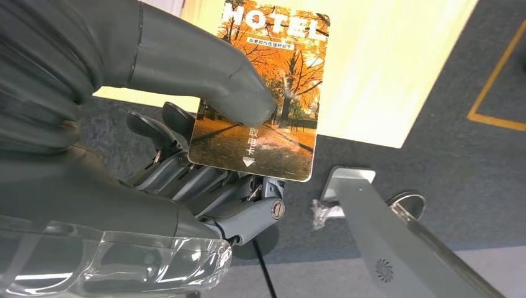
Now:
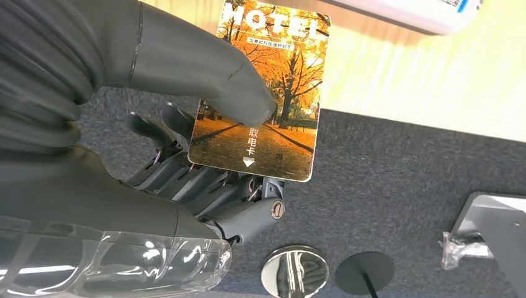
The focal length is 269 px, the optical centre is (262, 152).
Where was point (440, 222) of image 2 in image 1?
[311, 192]
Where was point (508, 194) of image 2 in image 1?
[357, 166]
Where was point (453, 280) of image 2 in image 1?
[324, 238]
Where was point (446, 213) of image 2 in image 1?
[316, 185]
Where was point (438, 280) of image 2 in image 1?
[313, 239]
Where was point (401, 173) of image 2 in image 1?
hidden
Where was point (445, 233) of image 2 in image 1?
[314, 201]
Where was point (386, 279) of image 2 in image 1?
[272, 242]
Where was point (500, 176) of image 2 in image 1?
[352, 153]
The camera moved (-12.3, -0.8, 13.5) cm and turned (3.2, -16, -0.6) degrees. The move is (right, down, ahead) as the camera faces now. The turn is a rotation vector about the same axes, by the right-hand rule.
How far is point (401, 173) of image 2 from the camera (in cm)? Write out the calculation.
In image 1: hidden, so can't triangulate
Depth ≈ 99.1 cm
